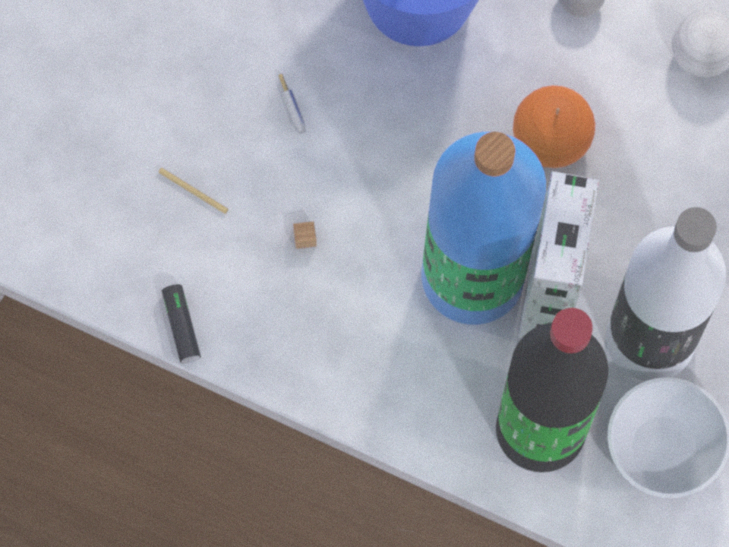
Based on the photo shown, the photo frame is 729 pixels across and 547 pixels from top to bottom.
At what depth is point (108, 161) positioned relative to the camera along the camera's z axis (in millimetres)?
2417

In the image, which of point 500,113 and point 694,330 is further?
point 500,113

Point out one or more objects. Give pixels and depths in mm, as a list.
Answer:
- plug (292, 107): 2423 mm
- bottle (552, 393): 2143 mm

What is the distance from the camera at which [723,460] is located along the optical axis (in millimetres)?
2306

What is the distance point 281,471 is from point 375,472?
0.111 metres

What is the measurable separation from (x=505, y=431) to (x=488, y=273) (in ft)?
0.459

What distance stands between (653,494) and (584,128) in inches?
12.43

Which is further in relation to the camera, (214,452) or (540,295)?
(214,452)

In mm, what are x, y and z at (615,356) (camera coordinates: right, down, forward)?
(210, 70, 2356)

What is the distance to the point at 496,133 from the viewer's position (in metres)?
2.099

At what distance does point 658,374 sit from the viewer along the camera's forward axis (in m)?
2.346

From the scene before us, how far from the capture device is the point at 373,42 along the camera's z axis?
96.58 inches

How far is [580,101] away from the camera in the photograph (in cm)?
238.0

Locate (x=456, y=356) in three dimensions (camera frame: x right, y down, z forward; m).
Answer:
(0.077, 0.070, 2.370)

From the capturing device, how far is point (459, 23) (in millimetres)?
2416

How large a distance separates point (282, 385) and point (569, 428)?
0.278 m

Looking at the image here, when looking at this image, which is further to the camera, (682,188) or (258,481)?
(258,481)

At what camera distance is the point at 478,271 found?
2235 millimetres
